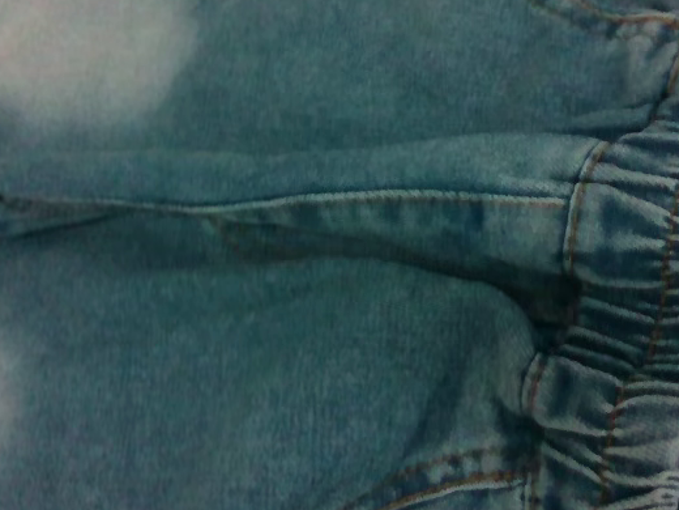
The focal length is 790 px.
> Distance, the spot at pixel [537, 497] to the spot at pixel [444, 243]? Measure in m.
0.076
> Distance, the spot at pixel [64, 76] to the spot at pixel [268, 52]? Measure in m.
0.101
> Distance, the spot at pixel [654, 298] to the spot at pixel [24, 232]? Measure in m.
0.240
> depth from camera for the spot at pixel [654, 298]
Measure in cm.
21.0
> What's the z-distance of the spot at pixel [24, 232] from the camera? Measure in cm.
32.4
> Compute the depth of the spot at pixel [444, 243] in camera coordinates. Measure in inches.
9.4
